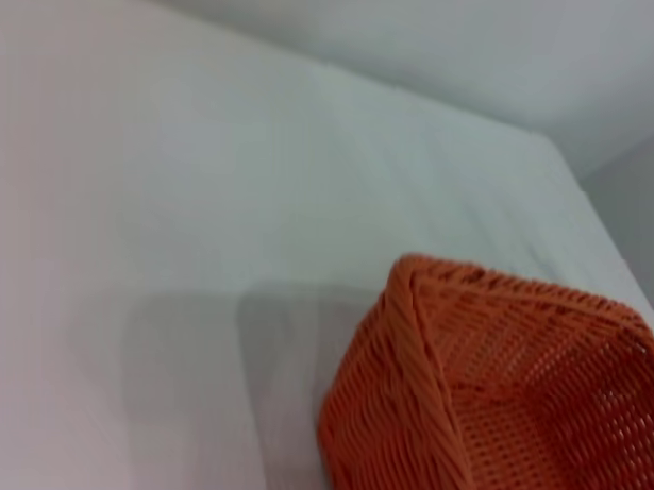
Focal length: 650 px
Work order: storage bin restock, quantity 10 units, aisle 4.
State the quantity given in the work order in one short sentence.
The quantity is 10 units.
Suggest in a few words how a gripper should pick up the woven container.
Pinch its rim gently.
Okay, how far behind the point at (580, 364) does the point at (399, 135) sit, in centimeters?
roughly 11.5 cm
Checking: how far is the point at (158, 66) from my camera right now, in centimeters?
roughly 40.2 cm
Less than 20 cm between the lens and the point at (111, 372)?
nope
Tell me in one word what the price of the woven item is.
Unknown
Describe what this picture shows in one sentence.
An empty-looking orange-red woven basket, partly cut off by the frame, stands on a plain pale surface and casts soft shadows.
